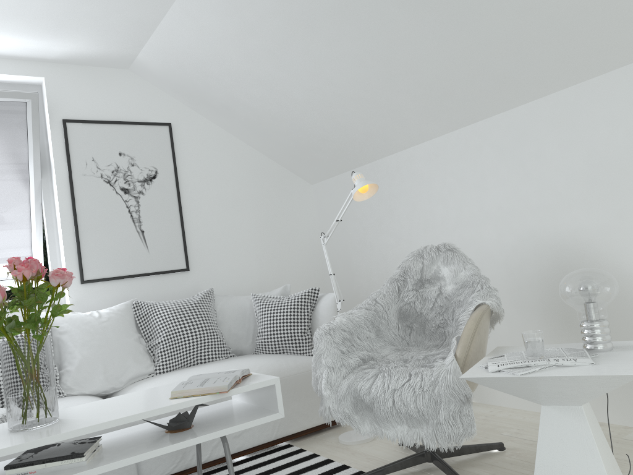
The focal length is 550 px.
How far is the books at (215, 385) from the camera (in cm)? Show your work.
Edge pixels: (179, 383), (250, 374)
True size: about 28.9 cm
Size in pixels = sqrt((250 - 179)^2 + (383 - 374)^2) = 72 px
Depth = focal length * true size / size in pixels = 550 * 28.9 / 72 = 220.8 cm
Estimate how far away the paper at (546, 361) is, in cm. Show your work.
Edge pixels: (486, 366), (589, 355)
True size: about 34.2 cm
Size in pixels = sqrt((589 - 486)^2 + (366 - 355)^2) = 104 px
Depth = focal length * true size / size in pixels = 550 * 34.2 / 104 = 180.9 cm
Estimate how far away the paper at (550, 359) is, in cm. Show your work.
Edge pixels: (480, 366), (587, 350)
True size: about 35.4 cm
Size in pixels = sqrt((587 - 480)^2 + (366 - 350)^2) = 108 px
Depth = focal length * true size / size in pixels = 550 * 35.4 / 108 = 180.3 cm
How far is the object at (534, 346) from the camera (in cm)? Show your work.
Edge pixels: (533, 330), (533, 358)
True size: about 9.1 cm
Size in pixels = 358 - 330 = 28 px
Depth = focal length * true size / size in pixels = 550 * 9.1 / 28 = 178.8 cm
